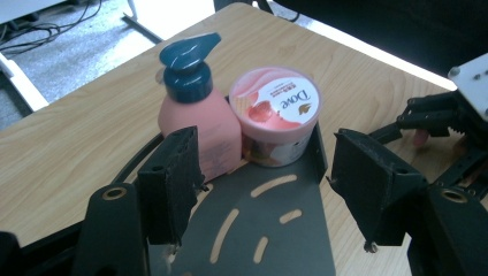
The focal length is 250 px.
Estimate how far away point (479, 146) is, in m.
0.223
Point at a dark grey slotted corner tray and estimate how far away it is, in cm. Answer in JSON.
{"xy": [297, 254], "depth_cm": 23.4}
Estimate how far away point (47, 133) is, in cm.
32.4
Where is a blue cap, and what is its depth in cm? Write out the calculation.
Position in the image: (187, 77)
Opposite edges: (188, 38), (199, 100)
Apparent size = sqrt((199 - 188)^2 + (100 - 38)^2) = 63 px
Actual size: about 4.6 cm
Distance = focal length * actual size / apparent size = 250 * 4.6 / 63 = 18.3 cm
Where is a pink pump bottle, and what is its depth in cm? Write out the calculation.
Position in the image: (196, 106)
Opposite edges: (158, 118), (227, 103)
Apparent size = sqrt((227 - 158)^2 + (118 - 103)^2) = 71 px
Actual size: about 6.2 cm
Distance = focal length * actual size / apparent size = 250 * 6.2 / 71 = 21.8 cm
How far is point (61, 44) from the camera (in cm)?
148.9
